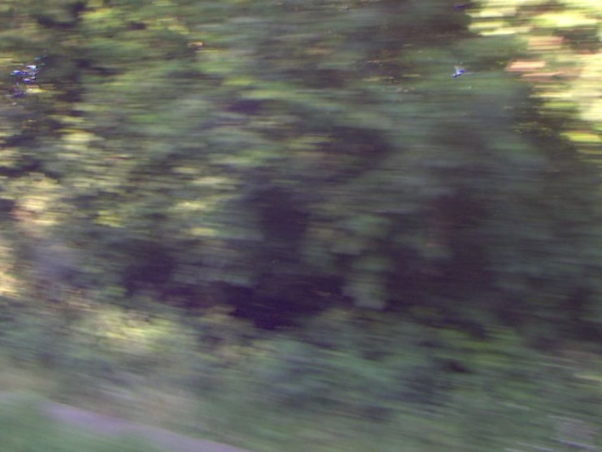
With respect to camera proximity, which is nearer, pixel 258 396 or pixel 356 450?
pixel 356 450

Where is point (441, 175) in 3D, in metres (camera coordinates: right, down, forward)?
(1.22, -0.43, 7.91)

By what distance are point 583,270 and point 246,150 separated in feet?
11.7

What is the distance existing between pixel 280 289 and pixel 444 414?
127 inches

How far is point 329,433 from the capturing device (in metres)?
8.72

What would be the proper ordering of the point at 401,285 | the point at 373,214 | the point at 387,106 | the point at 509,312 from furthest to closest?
the point at 401,285 > the point at 509,312 > the point at 373,214 > the point at 387,106

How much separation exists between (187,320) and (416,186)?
161 inches

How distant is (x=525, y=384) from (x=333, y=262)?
93.4 inches

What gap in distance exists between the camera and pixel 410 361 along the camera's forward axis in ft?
29.0

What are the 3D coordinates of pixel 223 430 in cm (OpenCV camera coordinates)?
(-81, 206, 868)

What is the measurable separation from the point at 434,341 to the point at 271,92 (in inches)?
136

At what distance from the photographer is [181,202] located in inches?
415

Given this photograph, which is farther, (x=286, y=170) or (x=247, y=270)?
(x=247, y=270)

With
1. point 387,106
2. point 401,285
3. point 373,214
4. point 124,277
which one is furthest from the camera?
point 124,277

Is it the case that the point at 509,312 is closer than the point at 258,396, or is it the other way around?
the point at 258,396

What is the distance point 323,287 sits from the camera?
10375 mm

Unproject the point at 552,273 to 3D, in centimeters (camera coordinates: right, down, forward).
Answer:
(251, 48, 919)

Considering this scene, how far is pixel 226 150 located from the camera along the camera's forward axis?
866 cm

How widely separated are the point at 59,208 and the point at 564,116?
265 inches

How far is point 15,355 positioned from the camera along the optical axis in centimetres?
1014

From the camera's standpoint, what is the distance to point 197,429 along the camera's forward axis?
863 centimetres

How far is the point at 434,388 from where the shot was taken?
32.6 ft

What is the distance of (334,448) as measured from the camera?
8.51 m
